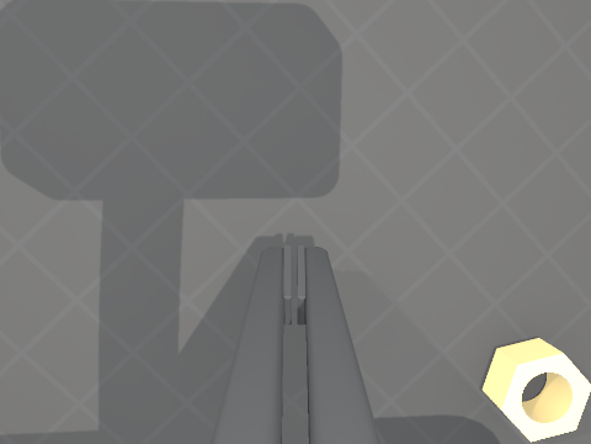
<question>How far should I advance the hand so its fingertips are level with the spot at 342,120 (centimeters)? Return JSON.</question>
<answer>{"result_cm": 2.5}</answer>
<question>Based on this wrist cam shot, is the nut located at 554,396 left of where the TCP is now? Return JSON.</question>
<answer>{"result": false}</answer>
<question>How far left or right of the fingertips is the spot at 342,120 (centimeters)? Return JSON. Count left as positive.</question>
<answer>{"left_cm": -1.2}</answer>
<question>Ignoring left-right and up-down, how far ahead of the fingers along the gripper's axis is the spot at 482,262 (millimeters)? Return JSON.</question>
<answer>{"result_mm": 8}</answer>
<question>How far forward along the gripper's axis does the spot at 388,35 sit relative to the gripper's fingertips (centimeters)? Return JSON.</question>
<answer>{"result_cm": 3.6}</answer>
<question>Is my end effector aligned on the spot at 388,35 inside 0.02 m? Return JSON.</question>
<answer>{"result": false}</answer>
